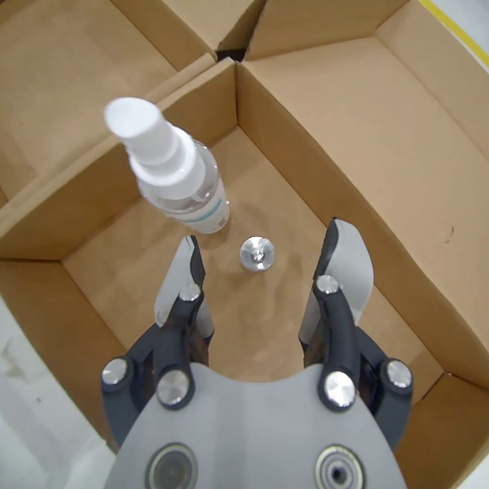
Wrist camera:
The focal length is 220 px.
The width of the silver disc is 3.1 cm.
The silver disc lies at roughly 19.7 cm from the camera.
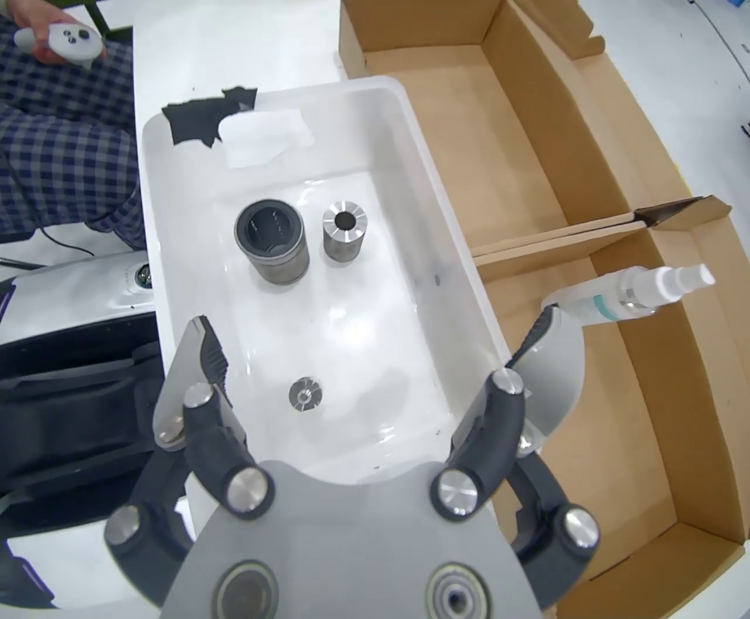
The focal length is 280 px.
The width of the small disc is 2.4 cm.
The dark sleeve lies at roughly 24.6 cm from the camera.
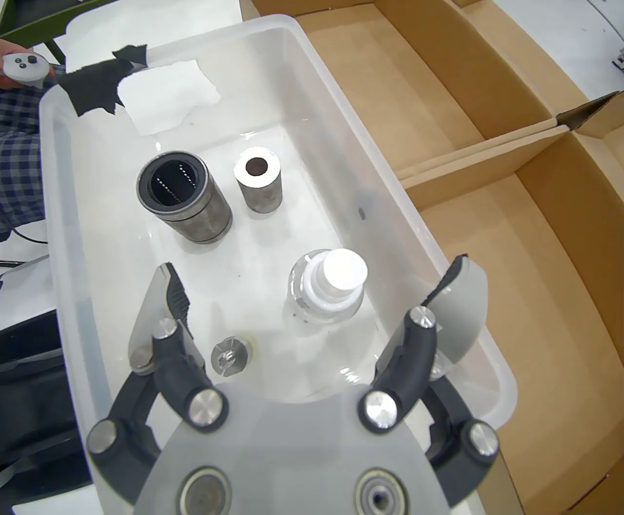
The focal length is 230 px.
The width of the metal sleeve is 3.4 cm.
The metal sleeve lies at roughly 18.4 cm from the camera.
